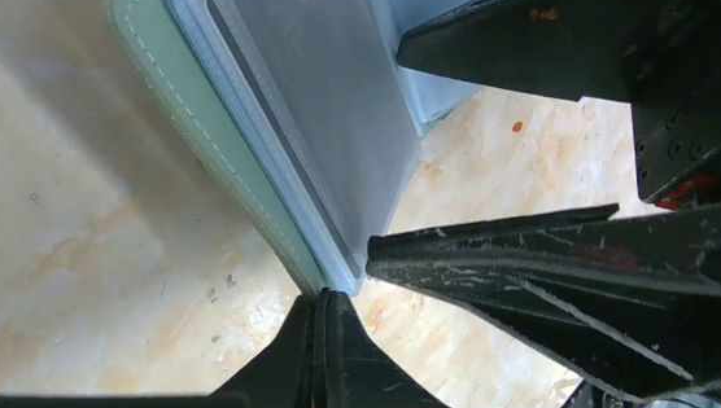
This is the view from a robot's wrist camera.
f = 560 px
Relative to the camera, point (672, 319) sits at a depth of 13.1 cm.
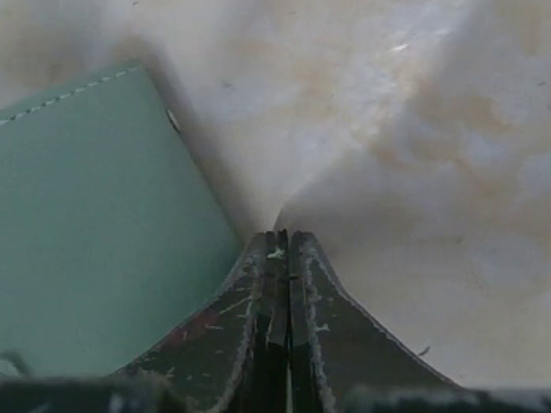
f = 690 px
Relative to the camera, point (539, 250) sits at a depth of 13.2 cm.
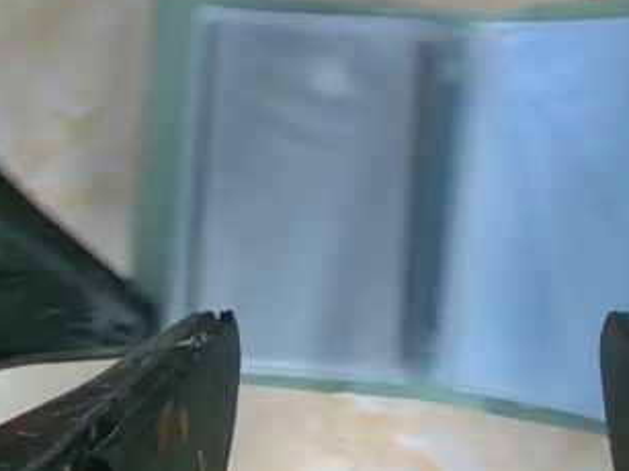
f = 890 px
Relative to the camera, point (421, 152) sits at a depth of 22.9 cm.
